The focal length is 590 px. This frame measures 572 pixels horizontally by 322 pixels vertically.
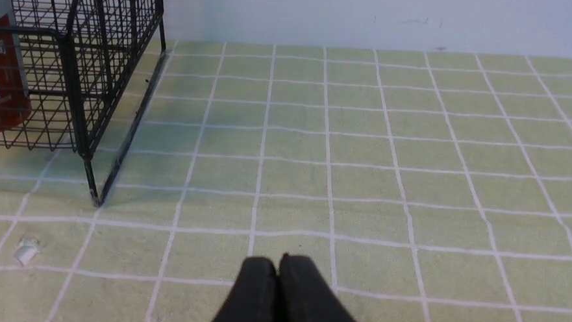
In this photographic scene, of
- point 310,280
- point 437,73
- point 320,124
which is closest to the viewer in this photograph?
point 310,280

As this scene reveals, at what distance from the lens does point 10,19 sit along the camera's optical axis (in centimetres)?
36.0

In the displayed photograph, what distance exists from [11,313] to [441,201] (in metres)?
0.276

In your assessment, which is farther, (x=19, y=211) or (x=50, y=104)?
(x=50, y=104)

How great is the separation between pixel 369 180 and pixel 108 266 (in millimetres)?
188

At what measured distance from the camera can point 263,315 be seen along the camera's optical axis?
0.091 metres

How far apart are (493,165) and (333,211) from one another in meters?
0.136

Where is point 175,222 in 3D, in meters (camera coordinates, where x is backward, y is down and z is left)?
(-0.377, 0.040, 0.071)

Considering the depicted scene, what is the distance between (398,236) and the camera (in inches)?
14.88

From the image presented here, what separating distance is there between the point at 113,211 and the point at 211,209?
0.211ft

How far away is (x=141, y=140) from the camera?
1.478 feet

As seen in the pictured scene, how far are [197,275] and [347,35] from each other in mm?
337

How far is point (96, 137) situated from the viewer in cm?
38.5

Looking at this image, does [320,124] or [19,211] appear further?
[320,124]

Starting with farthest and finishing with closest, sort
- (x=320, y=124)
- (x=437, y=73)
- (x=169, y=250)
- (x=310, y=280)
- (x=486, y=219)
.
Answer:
(x=437, y=73) > (x=320, y=124) > (x=486, y=219) > (x=169, y=250) > (x=310, y=280)

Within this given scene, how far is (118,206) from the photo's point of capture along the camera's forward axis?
38.7 cm

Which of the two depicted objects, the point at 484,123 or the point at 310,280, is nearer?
the point at 310,280

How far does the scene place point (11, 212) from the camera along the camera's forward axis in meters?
0.377

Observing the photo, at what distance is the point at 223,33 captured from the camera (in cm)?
59.1

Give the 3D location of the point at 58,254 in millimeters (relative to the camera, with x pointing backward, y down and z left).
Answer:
(-349, 56, 136)

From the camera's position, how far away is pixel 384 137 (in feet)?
1.542

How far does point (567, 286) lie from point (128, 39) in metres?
0.361

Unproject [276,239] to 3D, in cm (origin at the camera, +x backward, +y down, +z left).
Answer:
(-36.9, 4.9, 0.6)
